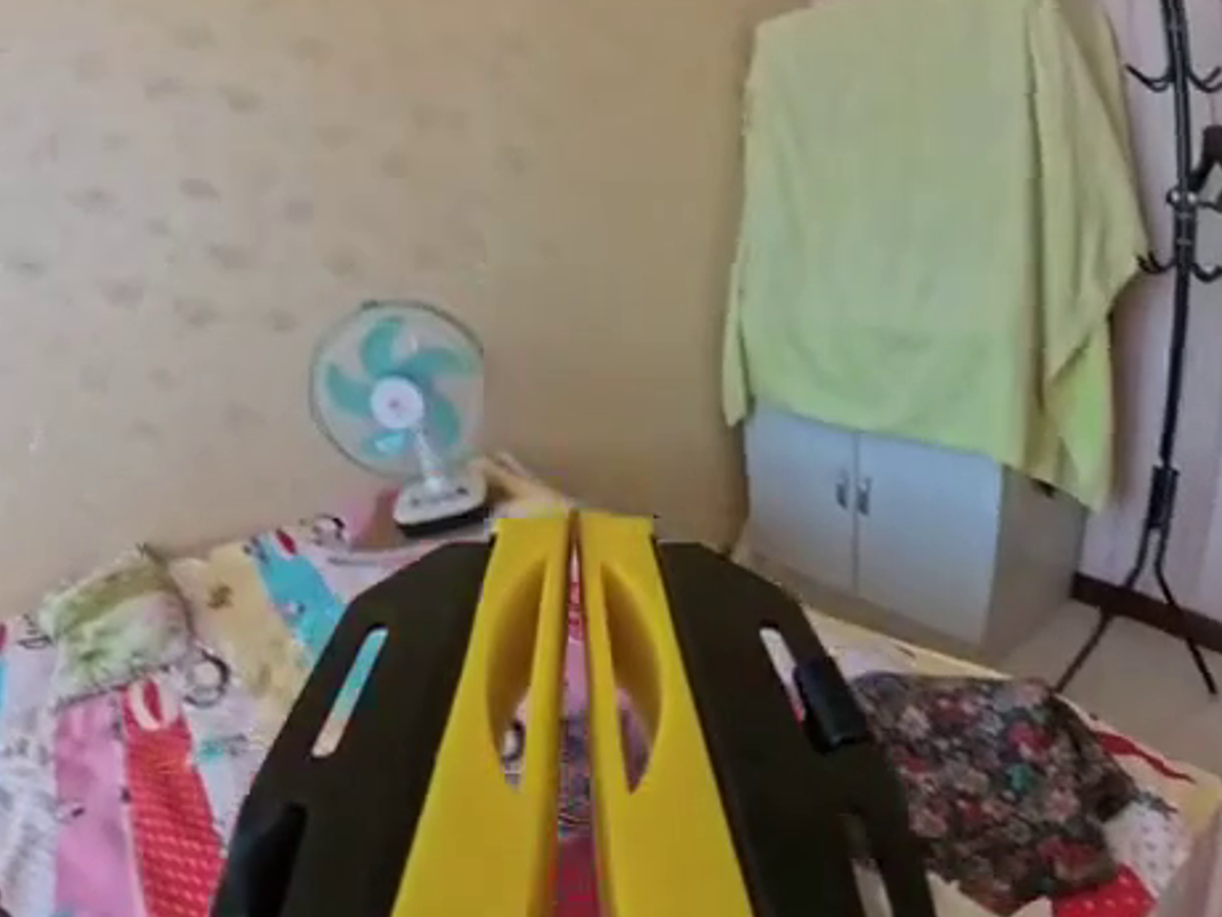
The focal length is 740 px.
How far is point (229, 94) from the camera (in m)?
1.12
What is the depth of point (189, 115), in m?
1.10
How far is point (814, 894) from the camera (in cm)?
6.6
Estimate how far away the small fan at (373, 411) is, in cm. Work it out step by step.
Actual size ≈ 29.8 cm
Opposite edges: (312, 411), (482, 411)
Size in the image = 482 − 312 = 170 px
Depth = focal length × actual size / size in the image = 740 × 29.8 / 170 = 129.7 cm
